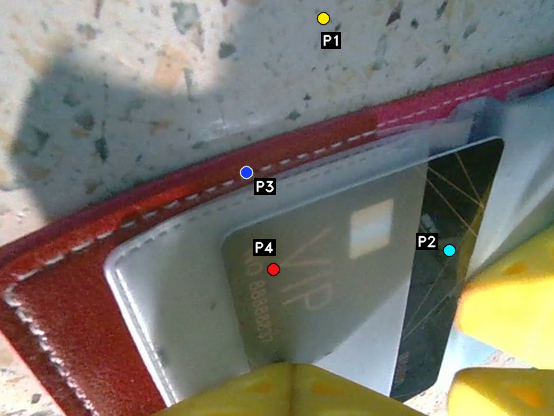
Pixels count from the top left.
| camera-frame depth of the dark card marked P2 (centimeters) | 10 |
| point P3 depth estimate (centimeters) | 6 |
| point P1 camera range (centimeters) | 6 |
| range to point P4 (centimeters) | 7 |
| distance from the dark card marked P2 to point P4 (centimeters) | 4 |
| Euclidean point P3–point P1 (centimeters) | 2 |
